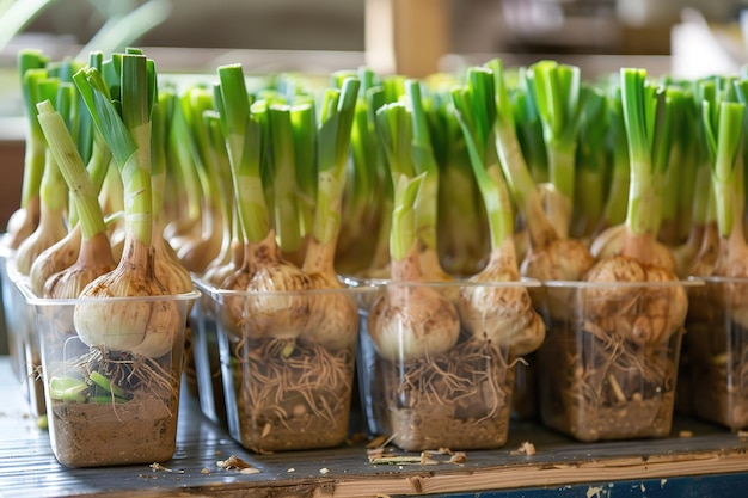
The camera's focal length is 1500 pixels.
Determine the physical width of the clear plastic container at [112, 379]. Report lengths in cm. about 9.5 centimetres
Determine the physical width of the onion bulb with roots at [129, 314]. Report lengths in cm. about 5.7 centimetres
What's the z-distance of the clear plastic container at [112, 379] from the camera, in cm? about 84.9 centimetres
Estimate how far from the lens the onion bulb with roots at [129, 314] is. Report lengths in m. about 0.843 metres
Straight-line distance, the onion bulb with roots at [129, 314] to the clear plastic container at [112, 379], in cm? about 3.9 centimetres
